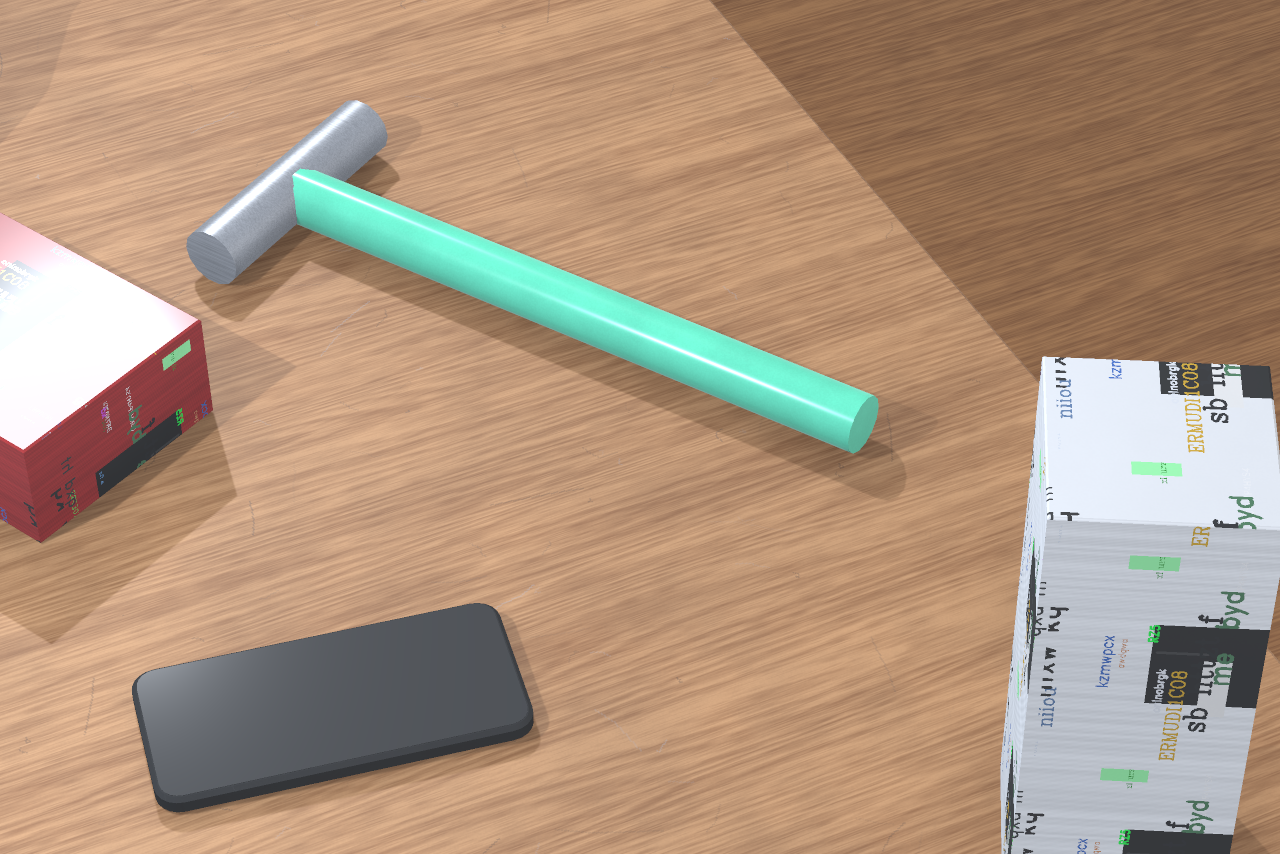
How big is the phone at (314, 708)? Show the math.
Physical size ≈ 14.0 cm
Opposite edges: (144, 746), (516, 665)
Apparent size = √((516 - 144)² + (746 - 665)²) = 381 px
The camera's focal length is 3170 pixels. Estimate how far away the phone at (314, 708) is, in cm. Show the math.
Distance from the camera = focal length · physical size / apparent size = 3170 · 14.0 / 381 = 116.5 cm
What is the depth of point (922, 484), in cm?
126.3
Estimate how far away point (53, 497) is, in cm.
123.6
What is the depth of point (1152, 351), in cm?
268.3
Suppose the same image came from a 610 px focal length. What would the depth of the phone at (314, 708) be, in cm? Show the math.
Distance from the camera = focal length · physical size / apparent size = 610 · 14.0 / 381 = 22.4 cm
